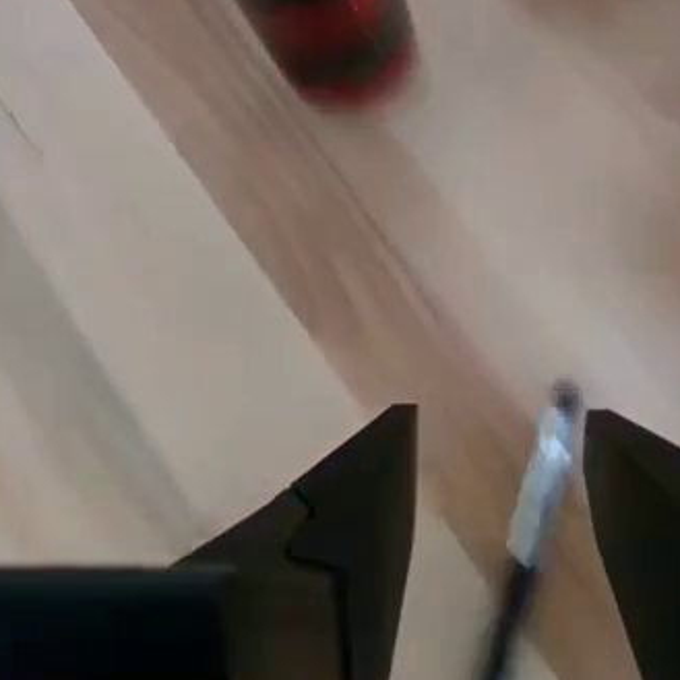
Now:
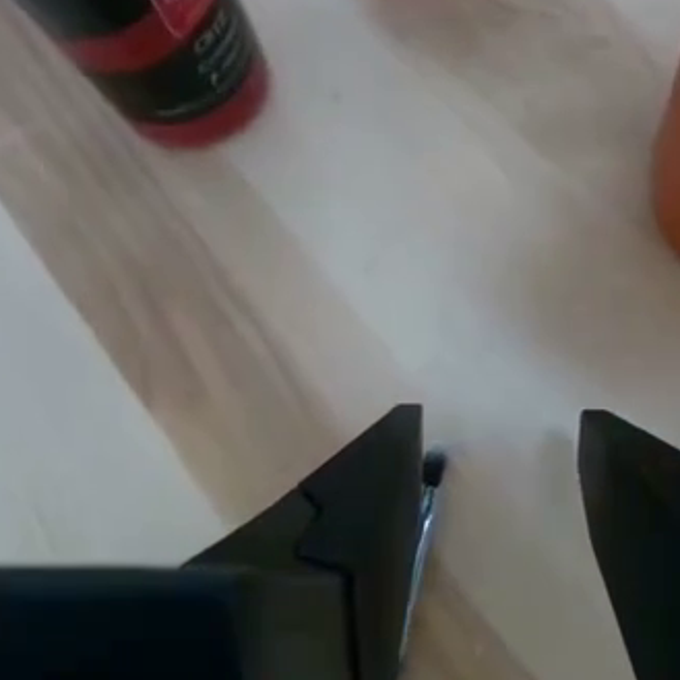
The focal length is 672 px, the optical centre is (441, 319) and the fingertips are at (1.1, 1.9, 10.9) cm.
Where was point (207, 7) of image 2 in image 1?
out of view
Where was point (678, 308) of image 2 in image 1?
out of view
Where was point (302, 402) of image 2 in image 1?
[451, 342]
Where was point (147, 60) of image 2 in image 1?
[328, 32]
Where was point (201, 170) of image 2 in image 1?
[355, 130]
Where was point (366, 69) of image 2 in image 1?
[508, 41]
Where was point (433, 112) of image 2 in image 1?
[569, 81]
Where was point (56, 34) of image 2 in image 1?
[249, 7]
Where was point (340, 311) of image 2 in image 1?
[481, 261]
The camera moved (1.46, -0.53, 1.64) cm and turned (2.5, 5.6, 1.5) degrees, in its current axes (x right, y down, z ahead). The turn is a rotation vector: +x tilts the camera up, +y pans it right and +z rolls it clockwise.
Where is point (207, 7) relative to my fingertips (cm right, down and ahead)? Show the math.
Same point in image 1: out of view, so can't triangulate
Estimated depth ≈ 11.6 cm
Right of the camera = (x - centre x) × depth / focal length = (207 - 441) × 11.6 / 672 = -4.0 cm
Down from the camera = (y - centre y) × depth / focal length = (7 - 319) × 11.6 / 672 = -5.4 cm
Offset = (right, down, depth) - fingertips = (-4.0, -5.4, 11.6) - (1.1, 1.9, 10.9) = (-5.1, -7.3, 0.7) cm
Would the fingertips close on that exact spot? no
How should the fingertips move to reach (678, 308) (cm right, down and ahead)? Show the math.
Same point in image 1: out of view, so can't triangulate
Estimated depth ≈ 13.3 cm
Right of the camera = (x - centre x) × depth / focal length = (678 - 441) × 13.3 / 672 = 4.7 cm
Down from the camera = (y - centre y) × depth / focal length = (308 - 319) × 13.3 / 672 = -0.2 cm
Offset = (right, down, depth) - fingertips = (4.7, -0.2, 13.3) - (1.1, 1.9, 10.9) = (3.6, -2.1, 2.4) cm
Would the fingertips close on that exact spot? no
